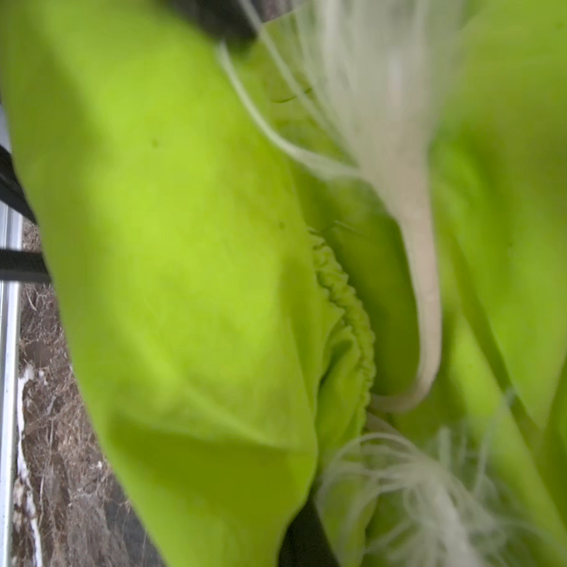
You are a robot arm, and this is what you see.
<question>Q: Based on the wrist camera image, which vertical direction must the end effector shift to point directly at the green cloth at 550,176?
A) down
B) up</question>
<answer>B</answer>
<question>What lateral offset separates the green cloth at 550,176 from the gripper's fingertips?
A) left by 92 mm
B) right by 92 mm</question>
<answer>B</answer>
